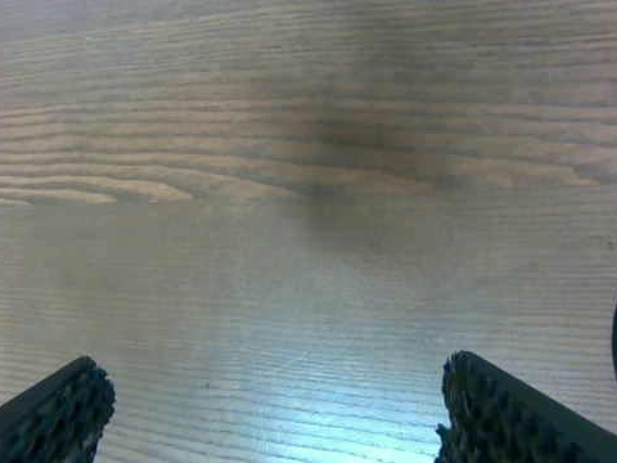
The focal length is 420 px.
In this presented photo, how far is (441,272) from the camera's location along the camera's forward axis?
26.0 cm

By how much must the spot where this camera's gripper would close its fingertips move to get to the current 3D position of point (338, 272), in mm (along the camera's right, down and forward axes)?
(28, -8, 173)

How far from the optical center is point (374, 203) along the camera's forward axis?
0.888 ft

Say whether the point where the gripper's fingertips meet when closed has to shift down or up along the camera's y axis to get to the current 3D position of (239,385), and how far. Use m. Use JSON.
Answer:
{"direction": "down", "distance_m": 0.065}

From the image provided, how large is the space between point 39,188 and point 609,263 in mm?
386

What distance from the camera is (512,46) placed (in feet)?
0.897

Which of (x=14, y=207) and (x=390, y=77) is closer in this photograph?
(x=390, y=77)

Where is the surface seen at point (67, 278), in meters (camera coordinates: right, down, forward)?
(-0.177, 0.035, 0.293)

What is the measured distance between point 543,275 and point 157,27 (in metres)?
0.317

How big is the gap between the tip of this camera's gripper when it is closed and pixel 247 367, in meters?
0.183

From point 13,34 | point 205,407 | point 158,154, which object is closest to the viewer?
point 205,407

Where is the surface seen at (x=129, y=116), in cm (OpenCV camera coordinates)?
(-13.5, -8.7, 30.4)

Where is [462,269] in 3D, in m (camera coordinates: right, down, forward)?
(0.091, 0.023, 0.258)

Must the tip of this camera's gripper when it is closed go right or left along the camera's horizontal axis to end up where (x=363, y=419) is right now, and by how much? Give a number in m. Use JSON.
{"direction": "right", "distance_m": 0.041}

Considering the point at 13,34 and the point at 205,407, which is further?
the point at 13,34

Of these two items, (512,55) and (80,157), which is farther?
(80,157)

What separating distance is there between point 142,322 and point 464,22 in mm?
294

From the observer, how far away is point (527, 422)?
0.070m

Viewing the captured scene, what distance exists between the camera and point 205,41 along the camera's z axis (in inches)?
11.97

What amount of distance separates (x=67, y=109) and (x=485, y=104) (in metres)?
0.303

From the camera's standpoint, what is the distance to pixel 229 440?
262mm

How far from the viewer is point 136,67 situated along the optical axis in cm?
30.9

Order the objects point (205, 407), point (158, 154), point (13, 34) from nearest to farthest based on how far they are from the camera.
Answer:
point (205, 407) → point (158, 154) → point (13, 34)

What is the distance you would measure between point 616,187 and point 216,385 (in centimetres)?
26.9

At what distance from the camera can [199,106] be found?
0.297m

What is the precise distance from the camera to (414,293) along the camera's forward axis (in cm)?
26.0
